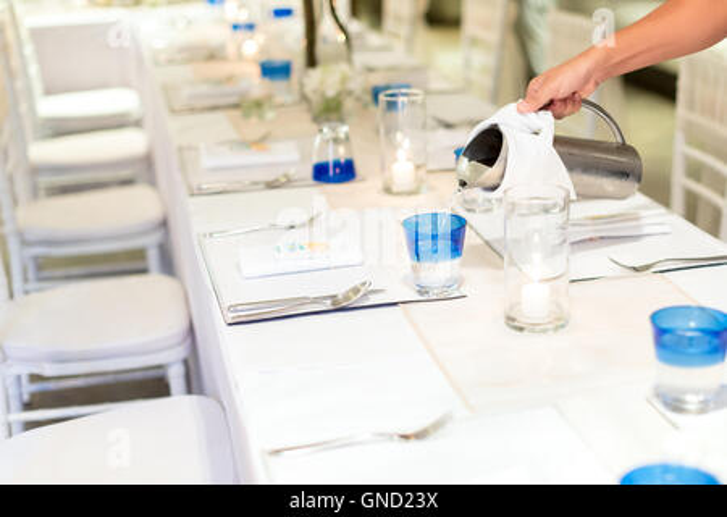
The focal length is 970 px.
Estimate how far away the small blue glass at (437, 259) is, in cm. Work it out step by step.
Opposite edges: (435, 211), (435, 296)
Physical size ≈ 11.7 cm
Size in pixels = 296 − 211 = 85 px
Distance = focal length × physical size / size in pixels = 970 × 11.7 / 85 = 133.5 cm
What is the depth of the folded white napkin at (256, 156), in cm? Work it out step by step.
Opposite edges: (199, 158), (300, 152)
Physical size ≈ 21.6 cm
Size in pixels = √((300 − 199)² + (158 − 152)²) = 101 px
Distance = focal length × physical size / size in pixels = 970 × 21.6 / 101 = 207.4 cm
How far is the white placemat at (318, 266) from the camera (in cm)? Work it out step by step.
Opposite edges: (221, 316), (463, 288)
Physical size ≈ 36.2 cm
Size in pixels = √((463 − 221)² + (316 − 288)²) = 244 px
Distance = focal length × physical size / size in pixels = 970 × 36.2 / 244 = 143.9 cm
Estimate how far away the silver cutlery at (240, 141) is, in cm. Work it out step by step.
Opposite edges: (218, 145), (271, 132)
Physical size ≈ 12.2 cm
Size in pixels = √((271 − 218)² + (145 − 132)²) = 55 px
Distance = focal length × physical size / size in pixels = 970 × 12.2 / 55 = 215.2 cm
